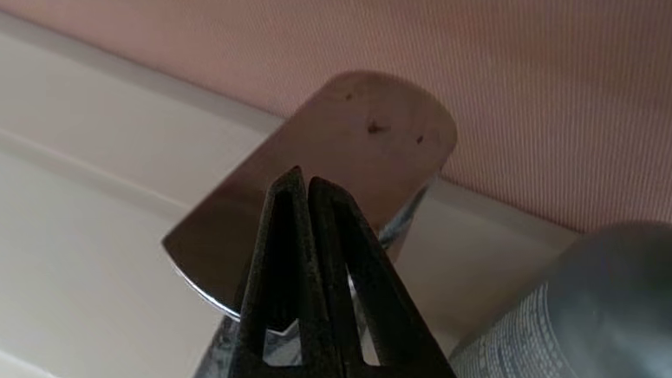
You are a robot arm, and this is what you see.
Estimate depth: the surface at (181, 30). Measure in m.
0.248 m.
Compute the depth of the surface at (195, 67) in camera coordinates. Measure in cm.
25.9 cm.
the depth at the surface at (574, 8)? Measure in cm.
19.8 cm.
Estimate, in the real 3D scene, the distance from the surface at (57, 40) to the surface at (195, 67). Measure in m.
0.073 m.
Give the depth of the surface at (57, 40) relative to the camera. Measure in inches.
10.4 in.
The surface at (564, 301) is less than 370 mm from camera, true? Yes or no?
Yes.
